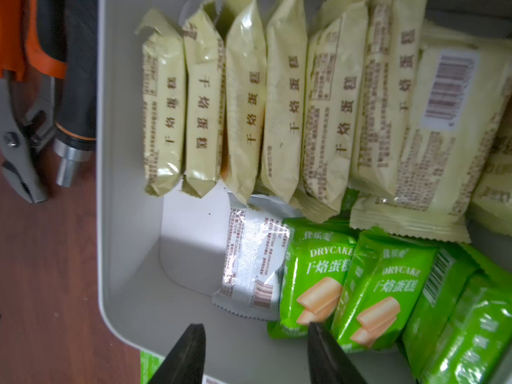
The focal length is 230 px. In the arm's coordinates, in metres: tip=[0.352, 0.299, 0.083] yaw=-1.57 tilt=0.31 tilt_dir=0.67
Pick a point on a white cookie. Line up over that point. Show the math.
White cookie: at (253, 261)
Where the gripper would land: (281, 266)
Offset right in the picture ≈ -0.019 m
Offset up in the picture ≈ 0.001 m
Picture right, in the arm's axes = (cos(yaw), sin(yaw)) = (cos(-1.57), sin(-1.57)) = (0.001, -1.000)
Picture up, in the arm's axes = (-sin(yaw), cos(yaw)) = (1.000, 0.001)
Move = offset right × picture right + offset up × picture up = -0.019 × (0.001, -1.000) + 0.001 × (1.000, 0.001) = (0.001, 0.019) m
New position = tip + move = (0.352, 0.299) + (0.001, 0.019) = (0.353, 0.318) m
Length of the move = √(0.001² + 0.019²) = 0.019 m
Lined up already (within 0.02 m)? 0.019 < 0.02, so yes
